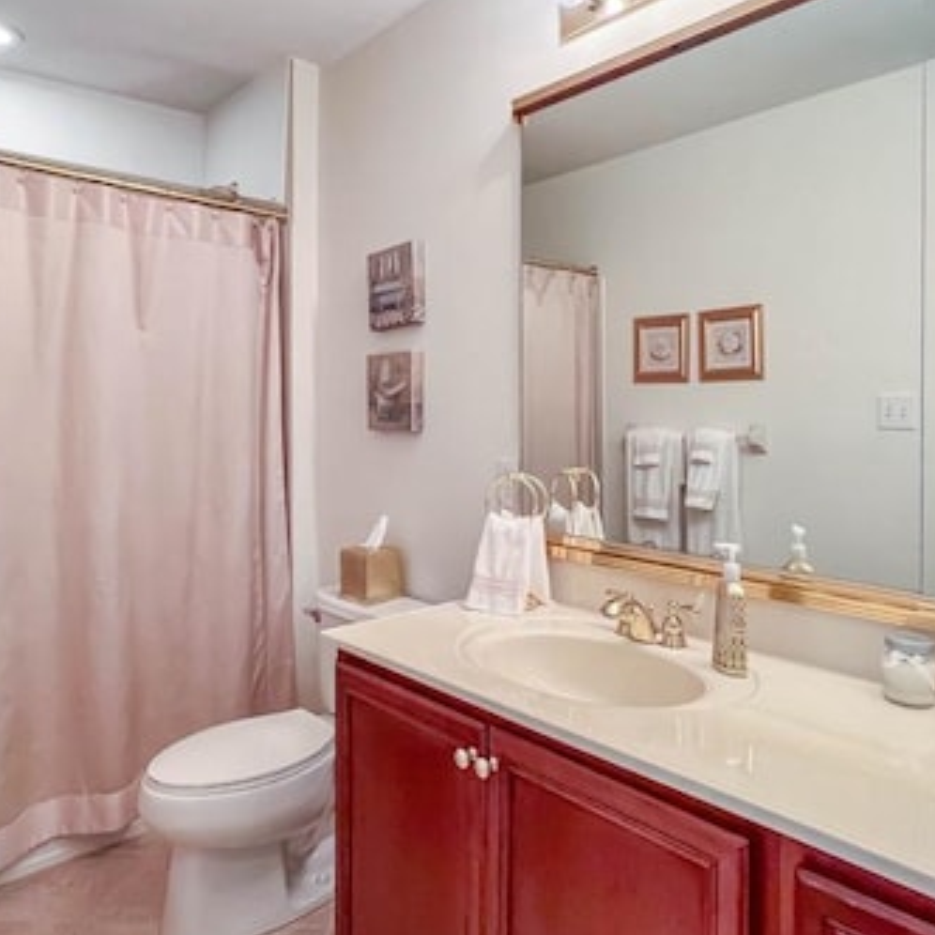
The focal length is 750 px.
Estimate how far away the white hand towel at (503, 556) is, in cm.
163.9
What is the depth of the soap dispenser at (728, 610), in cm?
125.7
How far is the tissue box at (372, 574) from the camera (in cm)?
209.8
